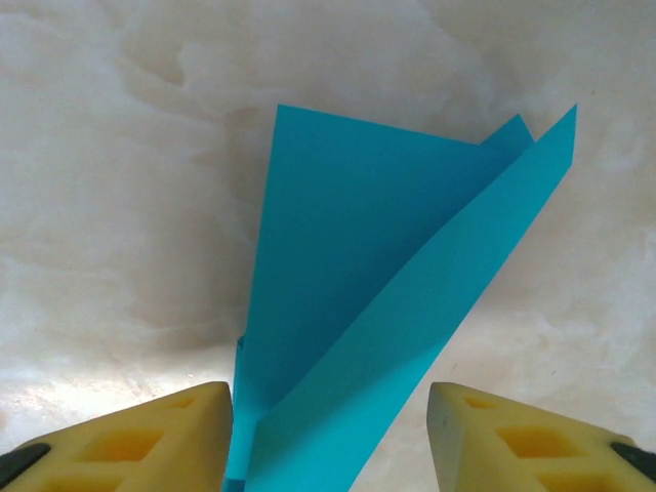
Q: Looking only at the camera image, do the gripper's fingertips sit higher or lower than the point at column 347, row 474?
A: higher
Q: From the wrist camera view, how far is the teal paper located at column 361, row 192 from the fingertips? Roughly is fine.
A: 5 centimetres
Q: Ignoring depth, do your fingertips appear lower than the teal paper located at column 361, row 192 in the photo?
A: yes
